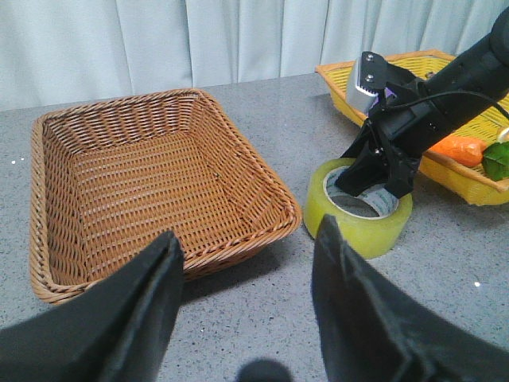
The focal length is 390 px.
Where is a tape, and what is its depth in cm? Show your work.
Location: (371, 235)
Edge pixels: (309, 185), (399, 233)
Apparent size = sqrt((399 - 309)**2 + (233 - 185)**2) = 102 px
Actual size ~ 10.5 cm
Distance from the camera = focal length * actual size / apparent size = 390 * 10.5 / 102 = 40.1 cm
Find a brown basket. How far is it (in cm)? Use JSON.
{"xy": [130, 169], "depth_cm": 52.9}
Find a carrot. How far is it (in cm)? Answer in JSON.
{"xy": [465, 150], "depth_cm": 51.2}
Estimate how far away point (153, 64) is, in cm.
72.0
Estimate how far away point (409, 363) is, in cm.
6.5
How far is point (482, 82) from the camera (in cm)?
33.6
